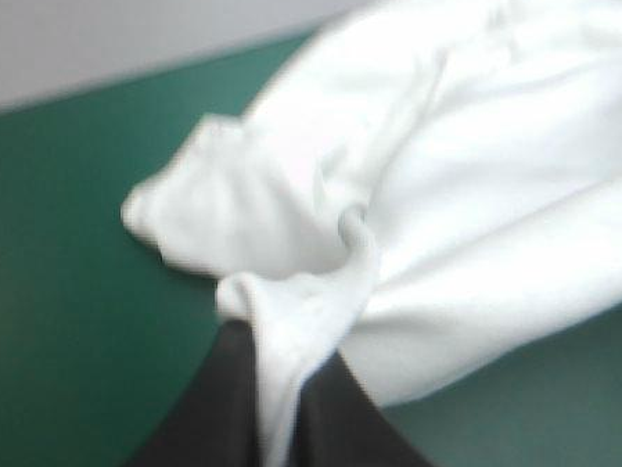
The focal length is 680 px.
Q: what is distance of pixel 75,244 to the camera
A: roughly 437 mm
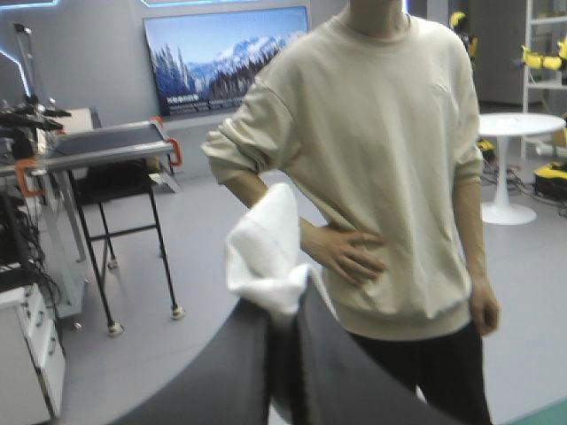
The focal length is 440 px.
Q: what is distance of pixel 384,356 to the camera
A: roughly 935 mm
